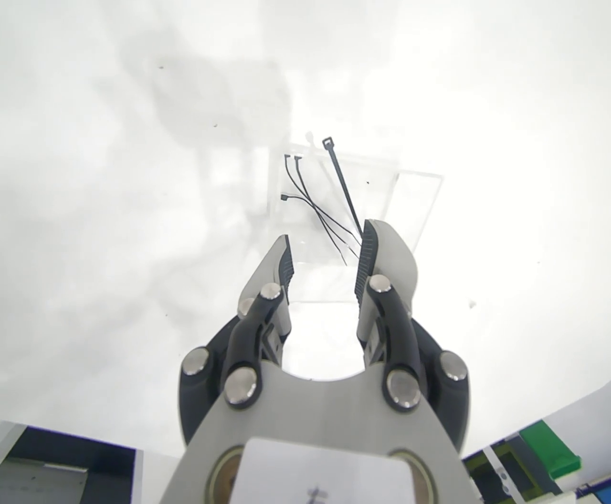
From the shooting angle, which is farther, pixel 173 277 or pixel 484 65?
pixel 173 277

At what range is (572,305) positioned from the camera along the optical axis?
270mm

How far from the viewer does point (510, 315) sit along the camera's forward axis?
259mm

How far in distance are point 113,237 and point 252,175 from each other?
0.104 meters

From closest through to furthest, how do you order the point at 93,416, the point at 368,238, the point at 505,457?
the point at 368,238 < the point at 93,416 < the point at 505,457

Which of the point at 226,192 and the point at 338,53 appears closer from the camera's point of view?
the point at 338,53

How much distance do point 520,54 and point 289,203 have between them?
0.180 meters

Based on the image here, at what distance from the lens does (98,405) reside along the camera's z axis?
206 millimetres

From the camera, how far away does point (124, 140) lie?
12.3 centimetres

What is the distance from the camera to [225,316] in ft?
0.627

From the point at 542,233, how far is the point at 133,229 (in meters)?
0.351

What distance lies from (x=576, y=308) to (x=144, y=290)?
48.2 cm

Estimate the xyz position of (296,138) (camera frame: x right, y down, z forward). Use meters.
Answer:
(-0.018, -0.063, 0.137)

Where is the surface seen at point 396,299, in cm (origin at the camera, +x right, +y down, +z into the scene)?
(2.7, 2.4, 8.0)

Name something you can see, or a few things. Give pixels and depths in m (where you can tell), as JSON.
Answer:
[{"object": "clear plastic box", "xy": [413, 200]}, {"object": "plain white table", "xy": [119, 191], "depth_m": 0.133}]

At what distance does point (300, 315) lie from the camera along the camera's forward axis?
0.675 ft

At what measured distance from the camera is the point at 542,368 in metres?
0.330

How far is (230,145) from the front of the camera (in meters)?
0.133
